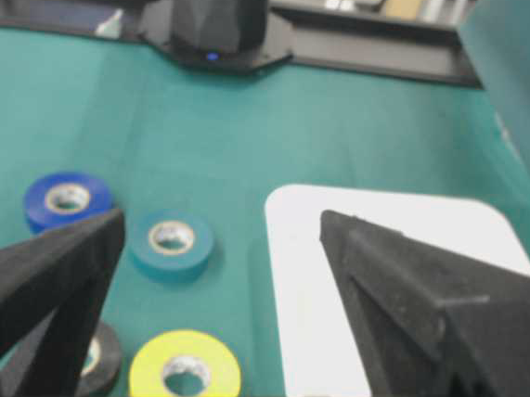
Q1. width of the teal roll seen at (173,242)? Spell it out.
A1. Three inches

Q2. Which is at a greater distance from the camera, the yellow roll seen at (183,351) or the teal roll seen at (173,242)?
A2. The teal roll

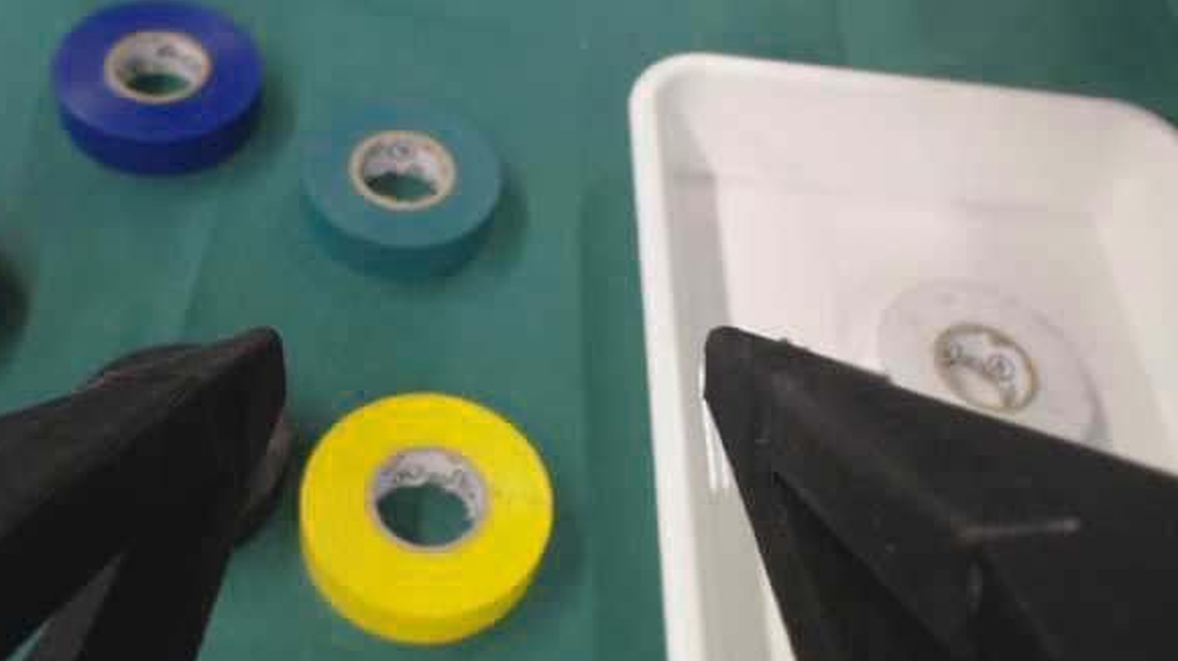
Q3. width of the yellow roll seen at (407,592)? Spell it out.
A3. Three inches

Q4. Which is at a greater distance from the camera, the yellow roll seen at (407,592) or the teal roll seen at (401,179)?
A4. The teal roll

